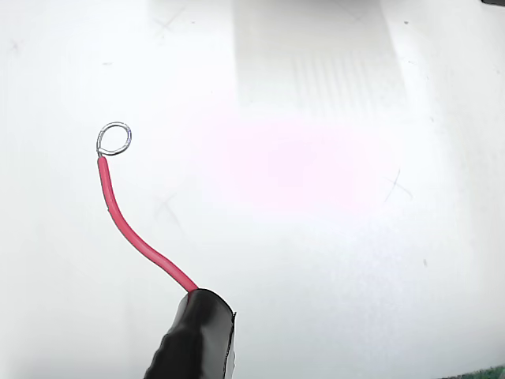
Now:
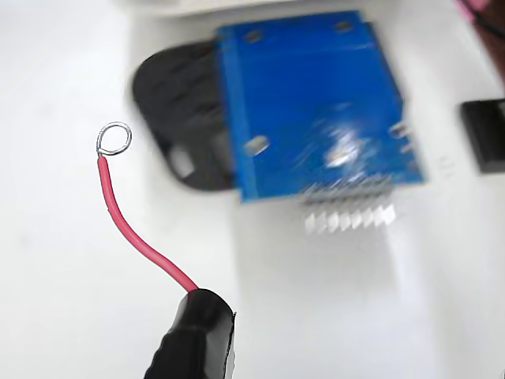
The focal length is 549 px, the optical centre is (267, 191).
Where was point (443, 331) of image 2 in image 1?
[460, 136]
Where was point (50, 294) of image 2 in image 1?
[55, 86]
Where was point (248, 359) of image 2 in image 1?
[262, 141]
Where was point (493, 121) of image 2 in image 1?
out of view
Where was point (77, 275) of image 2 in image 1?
[88, 68]
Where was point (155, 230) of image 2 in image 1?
[174, 27]
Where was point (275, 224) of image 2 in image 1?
[294, 27]
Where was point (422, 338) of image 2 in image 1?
[439, 139]
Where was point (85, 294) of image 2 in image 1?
[94, 84]
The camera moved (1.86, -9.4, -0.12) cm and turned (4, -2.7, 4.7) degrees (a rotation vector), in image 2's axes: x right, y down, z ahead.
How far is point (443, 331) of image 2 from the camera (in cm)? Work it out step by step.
Match in image 1: (460, 136)
Lens distortion: too large to triangulate
Depth: about 26.7 cm
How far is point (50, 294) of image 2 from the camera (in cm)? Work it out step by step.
Match in image 1: (55, 86)
Lens distortion: too large to triangulate
Depth: about 30.0 cm
